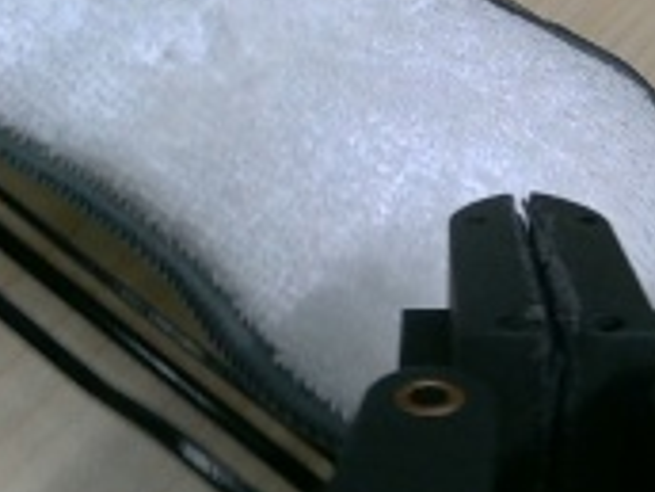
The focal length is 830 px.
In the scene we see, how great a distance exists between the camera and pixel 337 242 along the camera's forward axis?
14.6cm

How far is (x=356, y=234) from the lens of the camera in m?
0.147

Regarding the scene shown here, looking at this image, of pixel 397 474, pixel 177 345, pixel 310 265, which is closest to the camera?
pixel 397 474

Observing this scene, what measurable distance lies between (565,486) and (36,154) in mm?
110

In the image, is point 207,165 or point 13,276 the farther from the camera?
point 13,276

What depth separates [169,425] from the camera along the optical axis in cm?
16.7

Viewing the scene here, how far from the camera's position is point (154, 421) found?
16.7cm

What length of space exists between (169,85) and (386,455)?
118 mm

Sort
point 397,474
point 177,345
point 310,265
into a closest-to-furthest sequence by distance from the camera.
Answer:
point 397,474 → point 310,265 → point 177,345

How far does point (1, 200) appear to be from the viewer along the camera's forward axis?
18.9 centimetres

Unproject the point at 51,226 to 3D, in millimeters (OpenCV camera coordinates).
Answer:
(-58, -4, 187)

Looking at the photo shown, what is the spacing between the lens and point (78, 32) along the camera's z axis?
170 mm

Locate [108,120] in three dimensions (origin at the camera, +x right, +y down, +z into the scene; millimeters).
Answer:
(-40, -23, 159)

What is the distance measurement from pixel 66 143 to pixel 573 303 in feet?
0.343

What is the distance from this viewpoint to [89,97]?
0.531ft

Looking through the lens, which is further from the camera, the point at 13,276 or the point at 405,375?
the point at 13,276

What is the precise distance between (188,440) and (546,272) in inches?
3.81

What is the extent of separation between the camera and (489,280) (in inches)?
3.40

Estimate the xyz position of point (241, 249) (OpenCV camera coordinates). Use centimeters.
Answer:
(-1.4, 0.1, 14.3)

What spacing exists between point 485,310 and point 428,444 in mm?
20

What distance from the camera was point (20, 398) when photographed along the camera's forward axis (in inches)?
6.64

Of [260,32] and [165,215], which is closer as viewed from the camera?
[165,215]

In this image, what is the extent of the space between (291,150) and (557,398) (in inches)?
3.61
